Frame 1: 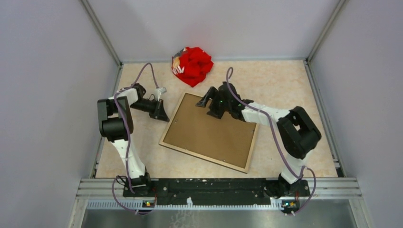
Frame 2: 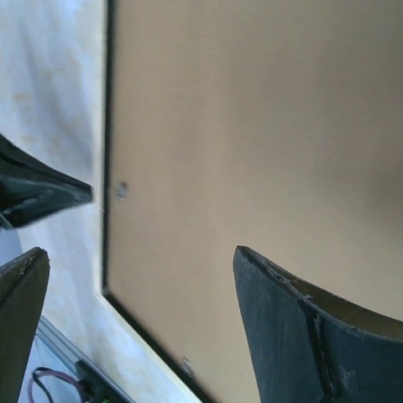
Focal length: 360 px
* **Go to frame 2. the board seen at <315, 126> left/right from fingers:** 8.2 cm right.
